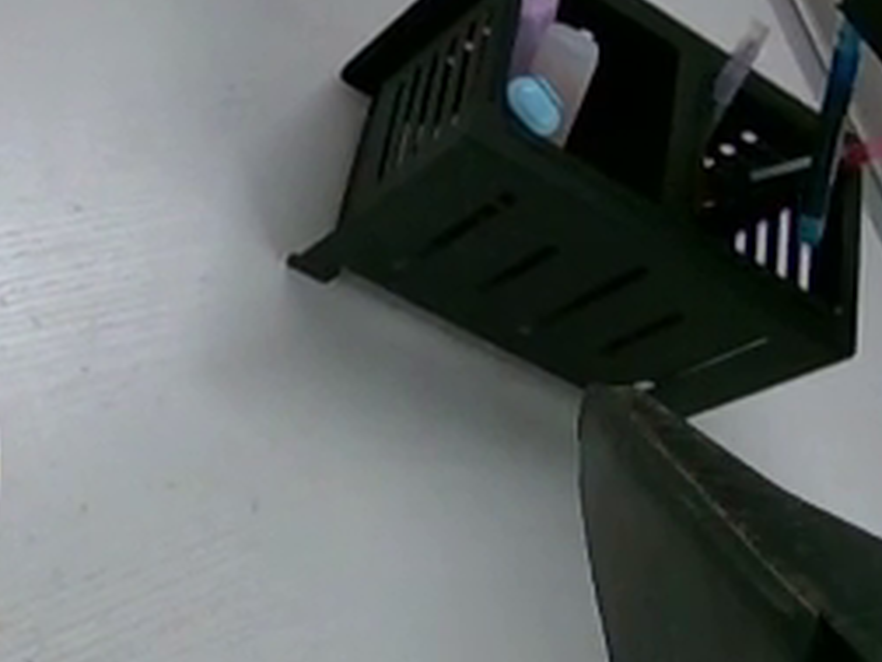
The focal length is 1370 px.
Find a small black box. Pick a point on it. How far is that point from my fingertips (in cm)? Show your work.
Where the fingertips would meet: pixel (281, 411), depth: about 14.9 cm
Small black box: pixel (617, 257), depth: about 50.1 cm
Ahead = object depth - fingertip depth = 50.1 - 14.9 = 35.2 cm
Right of the fingertips: about 10.9 cm
Down from the fingertips: about -1.8 cm
Straight-line distance = sqrt(ahead^2 + right^2 + down^2) = sqrt(35.2^2 + 10.9^2 + (-1.8)^2) = 36.9 cm
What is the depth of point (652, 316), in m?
0.533
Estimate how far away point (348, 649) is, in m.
0.518
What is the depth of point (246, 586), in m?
0.506
